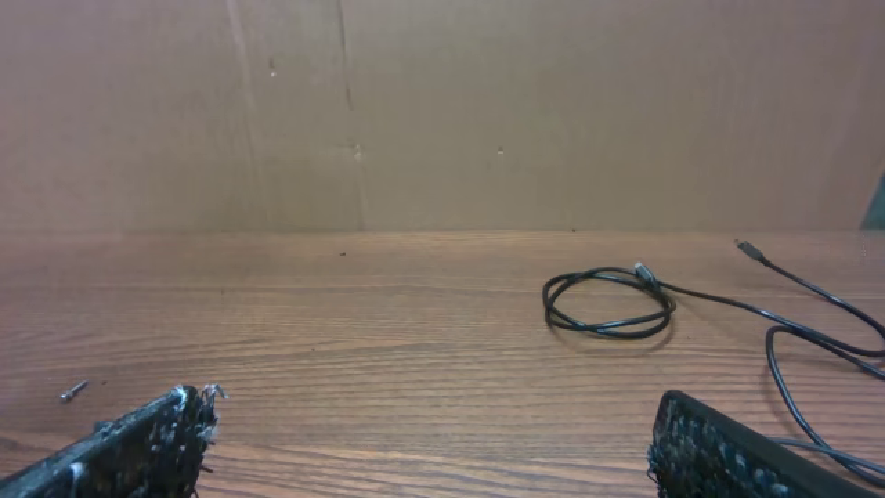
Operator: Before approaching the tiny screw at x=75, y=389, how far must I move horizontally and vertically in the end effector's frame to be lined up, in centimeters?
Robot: It's 30.7 cm left and 19.3 cm down.
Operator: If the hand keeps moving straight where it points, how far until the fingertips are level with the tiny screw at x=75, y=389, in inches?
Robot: I'd say 8.5 in.
